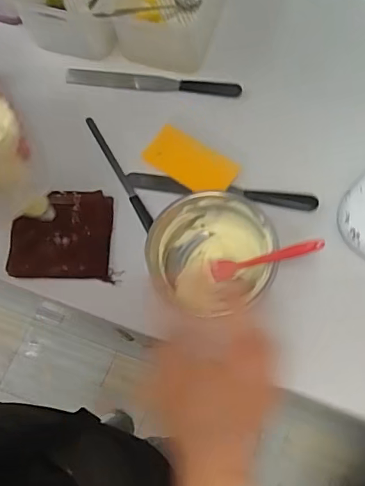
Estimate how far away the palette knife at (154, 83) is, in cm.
83.7
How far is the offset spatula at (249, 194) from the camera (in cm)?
76.5
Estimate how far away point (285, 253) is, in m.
0.672
